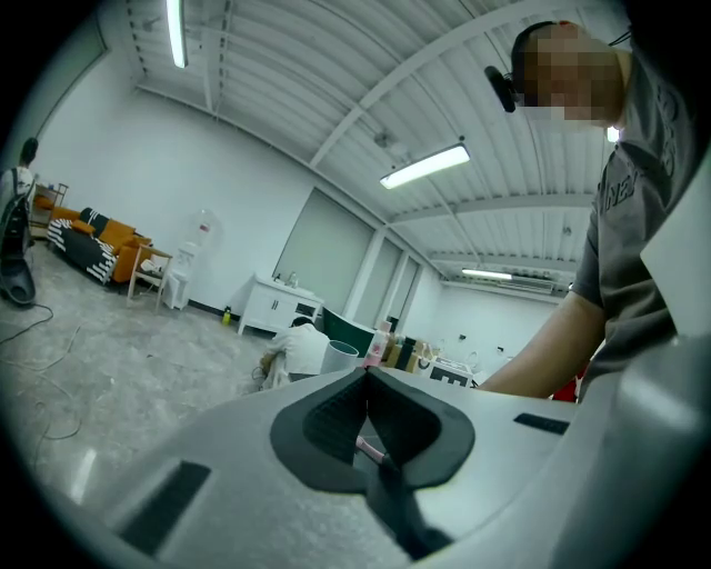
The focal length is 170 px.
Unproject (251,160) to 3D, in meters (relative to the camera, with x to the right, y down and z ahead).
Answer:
(-1.684, -1.915, 1.980)

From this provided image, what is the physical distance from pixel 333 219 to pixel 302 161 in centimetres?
114.2

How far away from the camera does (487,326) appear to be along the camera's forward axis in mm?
3893

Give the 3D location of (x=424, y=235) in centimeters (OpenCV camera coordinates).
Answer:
(146.0, -112.8, 362.4)

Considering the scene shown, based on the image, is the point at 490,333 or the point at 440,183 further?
the point at 490,333

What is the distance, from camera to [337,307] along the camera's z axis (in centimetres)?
332.8

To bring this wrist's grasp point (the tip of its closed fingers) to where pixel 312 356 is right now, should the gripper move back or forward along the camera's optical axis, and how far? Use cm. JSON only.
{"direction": "forward", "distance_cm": 85.9}

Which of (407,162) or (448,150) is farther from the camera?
(407,162)

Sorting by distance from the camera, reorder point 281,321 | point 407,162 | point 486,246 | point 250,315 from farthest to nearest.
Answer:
point 486,246 → point 281,321 → point 250,315 → point 407,162

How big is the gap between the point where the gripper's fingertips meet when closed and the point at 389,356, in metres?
3.29

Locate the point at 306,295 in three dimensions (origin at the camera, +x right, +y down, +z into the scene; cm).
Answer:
(-77.1, 15.0, 230.1)

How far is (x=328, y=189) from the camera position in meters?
2.82

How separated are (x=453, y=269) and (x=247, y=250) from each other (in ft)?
16.37

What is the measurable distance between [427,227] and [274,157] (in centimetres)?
311.5

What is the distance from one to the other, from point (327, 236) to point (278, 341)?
2339mm

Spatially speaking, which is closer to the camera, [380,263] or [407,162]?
[407,162]

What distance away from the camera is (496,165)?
1.34m

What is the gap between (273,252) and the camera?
2458mm

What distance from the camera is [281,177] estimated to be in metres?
2.31

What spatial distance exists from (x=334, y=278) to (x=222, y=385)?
2481 mm

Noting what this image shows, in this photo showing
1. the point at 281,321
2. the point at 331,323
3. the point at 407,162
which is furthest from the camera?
the point at 331,323

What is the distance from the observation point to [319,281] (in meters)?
3.04

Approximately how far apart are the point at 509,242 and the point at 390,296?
272.5 centimetres

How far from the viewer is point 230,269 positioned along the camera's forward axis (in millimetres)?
2092

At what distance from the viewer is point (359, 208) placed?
3222mm

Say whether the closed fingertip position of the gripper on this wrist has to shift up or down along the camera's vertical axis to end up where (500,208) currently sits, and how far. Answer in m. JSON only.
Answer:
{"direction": "up", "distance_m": 1.040}

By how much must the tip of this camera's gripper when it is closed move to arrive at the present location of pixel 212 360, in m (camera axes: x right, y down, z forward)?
(-1.340, 0.634, 1.039)
